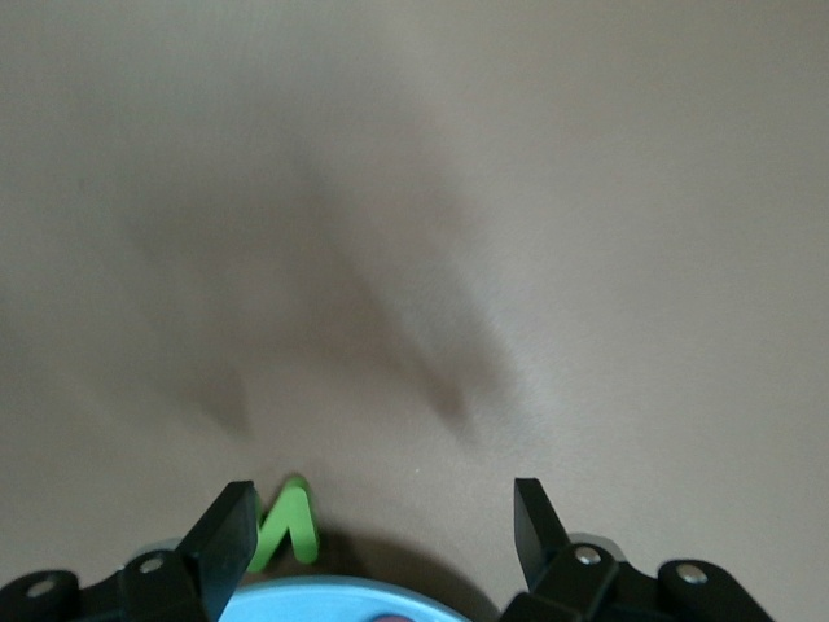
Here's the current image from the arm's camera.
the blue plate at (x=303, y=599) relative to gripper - Left by 30 mm / down by 44 mm / forward by 10 mm
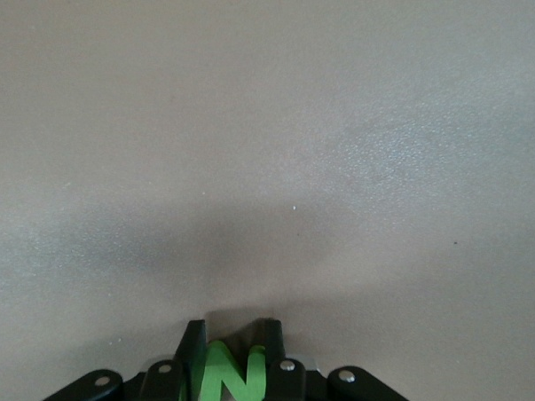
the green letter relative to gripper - Left by 5 mm / down by 8 mm / back by 12 mm
